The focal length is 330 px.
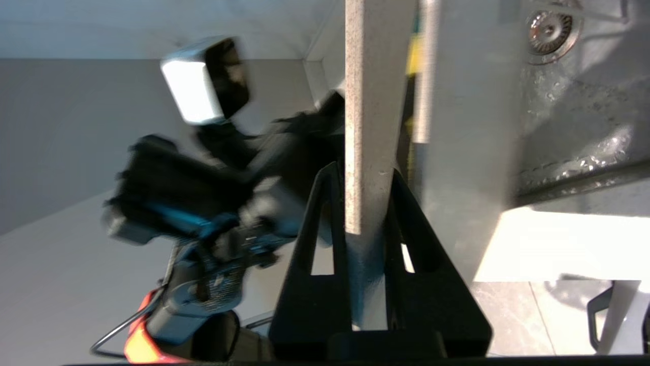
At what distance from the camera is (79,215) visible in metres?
0.59

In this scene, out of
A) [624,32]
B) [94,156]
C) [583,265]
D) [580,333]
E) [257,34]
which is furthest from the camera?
[580,333]

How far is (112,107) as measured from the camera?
0.68 m

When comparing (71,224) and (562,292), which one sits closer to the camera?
(71,224)

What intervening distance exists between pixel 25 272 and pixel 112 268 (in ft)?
0.40

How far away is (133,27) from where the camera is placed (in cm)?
65.1

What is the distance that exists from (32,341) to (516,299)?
1549 mm

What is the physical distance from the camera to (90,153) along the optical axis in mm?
631

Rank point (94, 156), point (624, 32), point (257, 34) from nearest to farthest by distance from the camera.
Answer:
point (624, 32)
point (94, 156)
point (257, 34)

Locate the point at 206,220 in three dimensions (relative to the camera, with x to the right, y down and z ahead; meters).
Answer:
(-0.079, 0.023, 0.213)

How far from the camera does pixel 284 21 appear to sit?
2.535 ft

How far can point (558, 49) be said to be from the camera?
1.840ft

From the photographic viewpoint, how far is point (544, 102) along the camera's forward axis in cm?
59.8

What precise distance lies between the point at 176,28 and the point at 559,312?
1.51 m

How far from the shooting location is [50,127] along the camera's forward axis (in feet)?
2.00

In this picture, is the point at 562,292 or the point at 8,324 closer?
the point at 8,324

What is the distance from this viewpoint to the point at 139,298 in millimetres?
618

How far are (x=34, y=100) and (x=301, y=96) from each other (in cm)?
59.4

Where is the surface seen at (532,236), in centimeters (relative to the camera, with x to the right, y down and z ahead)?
(26.7, 6.7, 42.5)

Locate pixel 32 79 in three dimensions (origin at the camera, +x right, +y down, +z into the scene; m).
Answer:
(-0.572, -0.204, 0.620)

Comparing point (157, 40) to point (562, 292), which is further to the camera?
point (562, 292)

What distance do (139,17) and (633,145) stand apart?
2.923ft

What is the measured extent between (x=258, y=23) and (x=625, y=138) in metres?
0.74
